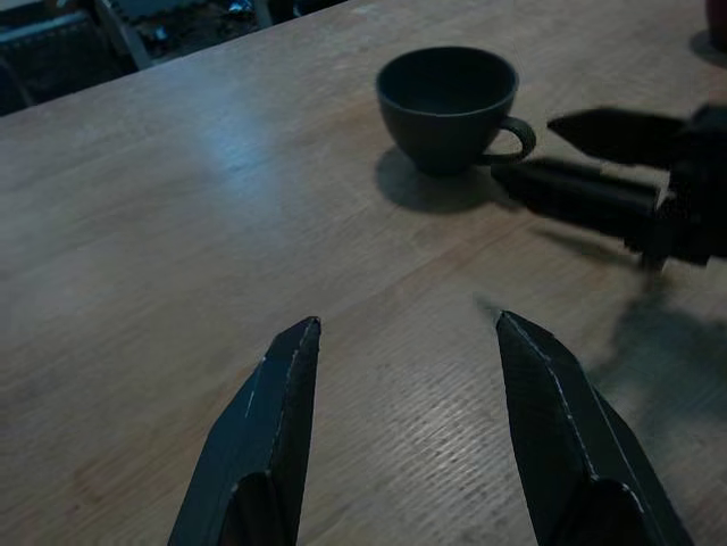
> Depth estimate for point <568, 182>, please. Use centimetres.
23.5 centimetres
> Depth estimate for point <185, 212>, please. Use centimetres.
34.6 centimetres
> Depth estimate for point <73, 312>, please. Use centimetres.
29.4 centimetres
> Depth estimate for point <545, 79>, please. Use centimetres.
41.3 centimetres
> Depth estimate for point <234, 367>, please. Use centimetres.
25.4 centimetres
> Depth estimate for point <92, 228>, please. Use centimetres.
34.7 centimetres
